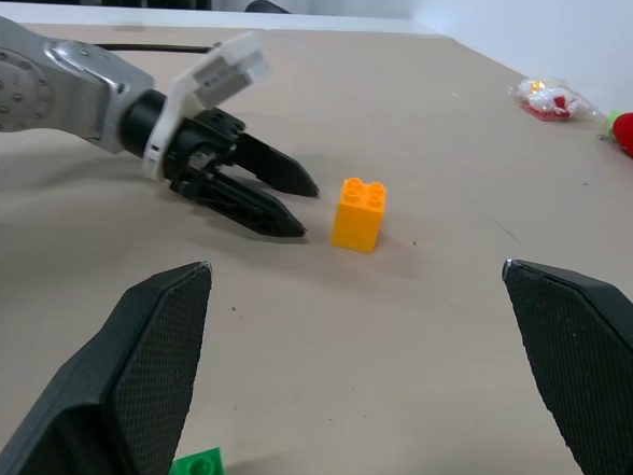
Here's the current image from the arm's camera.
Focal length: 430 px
The Euclidean distance from the yellow cube near 360,213 to the point at 255,234 measures 7.3 cm.
In this image, the point at 360,330 is behind the point at 256,457 by roughly 5.9 cm.
The point at 255,234 sits 29.3 cm from the camera.
